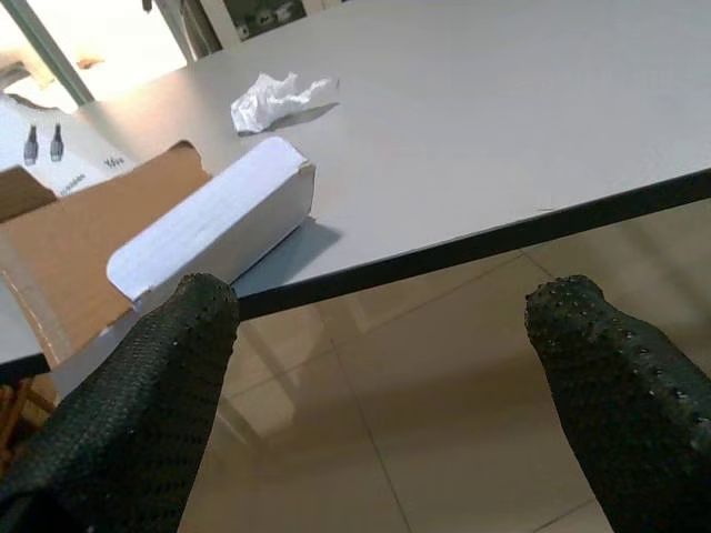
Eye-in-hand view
### Depth check: which is nearer the camera, the spot at x=68, y=300 or the spot at x=684, y=190?
The spot at x=684, y=190.

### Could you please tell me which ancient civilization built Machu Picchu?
The Inca civilization.

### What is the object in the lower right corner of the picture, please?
It is a dark, bumpy-textured gripper finger.

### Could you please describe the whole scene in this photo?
A light grey table with a dark edge stands over a pale tiled floor, with an open cardboard box and a crumpled white piece of tissue or paper on it. Two dark, textured gripper fingers reach in from the lower left and lower right. A bright area is visible in the upper left corner.

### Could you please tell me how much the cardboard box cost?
I'm sorry, but I can't tell the box's price from the photo.

